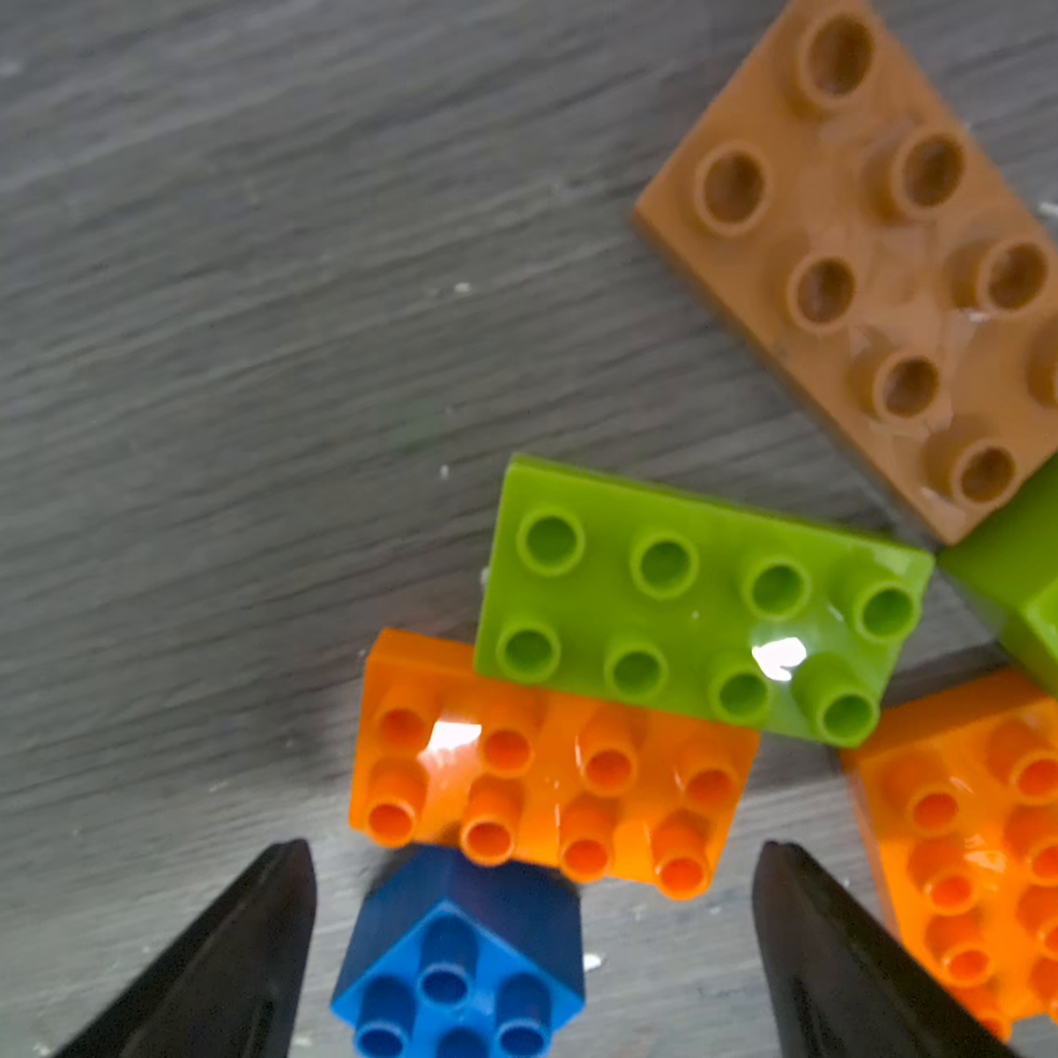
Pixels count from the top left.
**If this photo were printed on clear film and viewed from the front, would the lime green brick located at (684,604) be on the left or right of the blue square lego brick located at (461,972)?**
right

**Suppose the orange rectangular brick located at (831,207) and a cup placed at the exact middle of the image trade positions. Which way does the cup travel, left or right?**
right

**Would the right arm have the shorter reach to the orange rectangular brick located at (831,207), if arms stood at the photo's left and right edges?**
yes

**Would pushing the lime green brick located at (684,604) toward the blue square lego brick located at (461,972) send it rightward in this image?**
no

